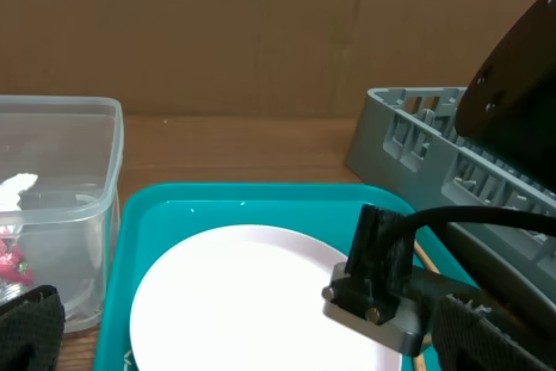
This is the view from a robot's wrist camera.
<question>Tell me the sideways offset of the plate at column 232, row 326 relative to the end effector. (Unit: centimetres)</question>
<answer>left by 1.3</answer>
<question>Which way is the teal tray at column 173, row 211 from the gripper, left or right?</question>
<answer>left</answer>
<question>Going 5.4cm along the direction the fingers point: short of the plate still?</question>
<answer>yes</answer>
<question>How far is the teal tray in front of your fingers, counting only the gripper's forward direction, in centimetres?</question>
<answer>26.1</answer>
